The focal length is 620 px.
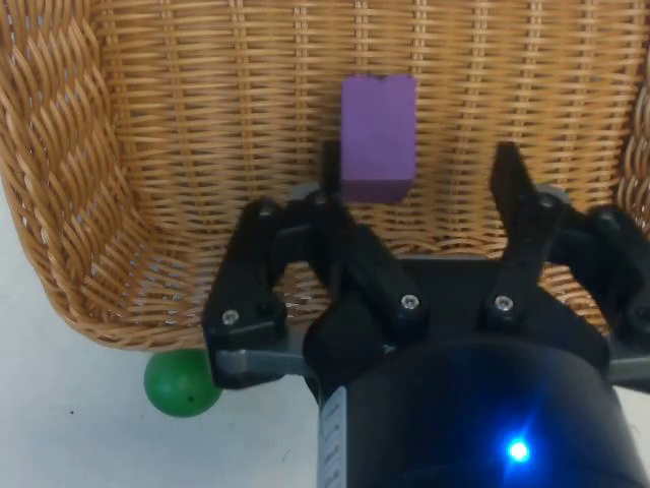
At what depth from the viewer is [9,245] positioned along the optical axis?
32.9 cm

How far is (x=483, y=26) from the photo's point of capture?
0.27 metres

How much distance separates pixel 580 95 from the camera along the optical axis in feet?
0.93

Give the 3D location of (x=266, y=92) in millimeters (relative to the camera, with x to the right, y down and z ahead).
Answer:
(-27, -73, 278)

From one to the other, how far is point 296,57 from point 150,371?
185mm

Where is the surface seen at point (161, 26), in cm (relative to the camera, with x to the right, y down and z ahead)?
(-7.0, -9.7, 26.5)

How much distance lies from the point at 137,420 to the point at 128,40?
9.32 inches

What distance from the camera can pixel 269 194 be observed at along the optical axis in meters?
0.30

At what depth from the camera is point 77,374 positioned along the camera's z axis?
37.4cm

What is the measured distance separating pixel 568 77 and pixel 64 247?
234 mm

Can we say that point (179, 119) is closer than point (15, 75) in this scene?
No

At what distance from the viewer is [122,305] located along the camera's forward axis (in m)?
0.30

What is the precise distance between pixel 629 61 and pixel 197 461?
34.2cm

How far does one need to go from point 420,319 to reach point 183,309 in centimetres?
18.6

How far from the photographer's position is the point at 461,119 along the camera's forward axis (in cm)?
28.7

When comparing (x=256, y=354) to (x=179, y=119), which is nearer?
(x=256, y=354)

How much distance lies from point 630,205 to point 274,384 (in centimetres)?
22.1

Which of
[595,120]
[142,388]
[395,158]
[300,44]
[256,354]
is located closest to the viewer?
[256,354]

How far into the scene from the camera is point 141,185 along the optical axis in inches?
11.80

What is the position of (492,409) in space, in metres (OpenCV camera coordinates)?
(0.029, 0.027, 0.109)

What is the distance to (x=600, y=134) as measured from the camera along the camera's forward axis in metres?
0.29

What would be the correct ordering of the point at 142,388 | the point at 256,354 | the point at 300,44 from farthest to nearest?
the point at 142,388 → the point at 300,44 → the point at 256,354

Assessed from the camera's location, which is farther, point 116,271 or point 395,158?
point 116,271
